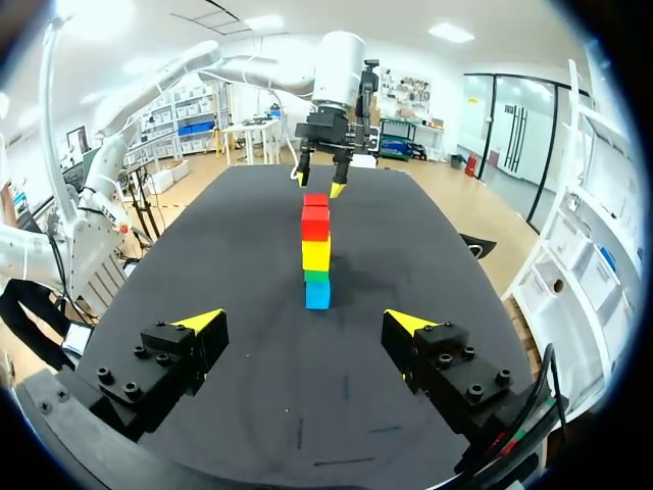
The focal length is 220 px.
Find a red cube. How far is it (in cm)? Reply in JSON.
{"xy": [313, 214], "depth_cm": 23.8}
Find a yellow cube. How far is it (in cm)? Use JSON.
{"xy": [316, 252], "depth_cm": 24.2}
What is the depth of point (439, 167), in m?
3.559
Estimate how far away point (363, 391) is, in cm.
18.2
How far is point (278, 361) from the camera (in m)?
0.212
